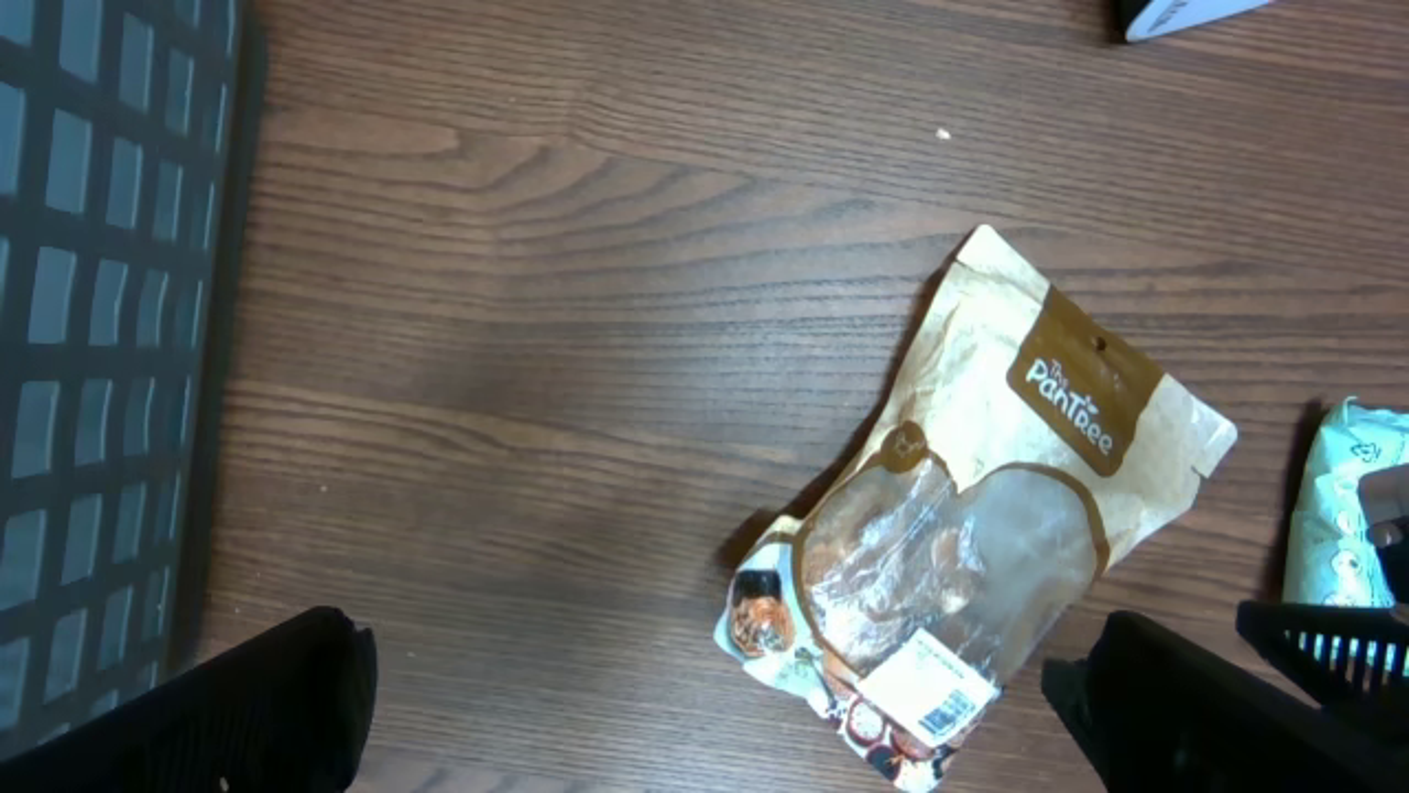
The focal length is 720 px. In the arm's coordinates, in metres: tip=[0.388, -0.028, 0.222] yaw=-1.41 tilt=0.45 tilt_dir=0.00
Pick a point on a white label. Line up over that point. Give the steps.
White label: pixel (921, 686)
Where the gripper would land: (672, 467)
Error right in the image ≈ 0.106 m
Error up in the image ≈ -0.091 m
Image right, in the arm's axes = (cos(yaw), sin(yaw)) = (cos(-1.41), sin(-1.41)) = (0.160, -0.987)
Image up, in the arm's axes = (-sin(yaw), cos(yaw)) = (0.987, 0.160)
Move = error right · image right + error up · image up = 0.106 · (0.160, -0.987) + (-0.091) · (0.987, 0.160) = (-0.073, -0.119) m
New position = tip + move = (0.388, -0.028) + (-0.073, -0.119) = (0.315, -0.147) m
Length of the move = √((-0.073)² + (-0.119)²) = 0.140 m
Lined up already (within 0.02 m)? 0.140 ≥ 0.02, so no
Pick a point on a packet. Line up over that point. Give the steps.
Packet: pixel (1044, 448)
Where the gripper would land: (672, 467)
Error right in the image ≈ 0.160 m
Error up in the image ≈ 0.012 m
Image right, in the arm's axes = (cos(yaw), sin(yaw)) = (cos(-1.41), sin(-1.41)) = (0.160, -0.987)
Image up, in the arm's axes = (-sin(yaw), cos(yaw)) = (0.987, 0.160)
Move = error right · image right + error up · image up = 0.160 · (0.160, -0.987) + 0.012 · (0.987, 0.160) = (0.037, -0.156) m
New position = tip + move = (0.388, -0.028) + (0.037, -0.156) = (0.425, -0.184) m
Length of the move = √(0.037² + (-0.156)²) = 0.160 m
Lined up already (within 0.02 m)? 0.160 ≥ 0.02, so no
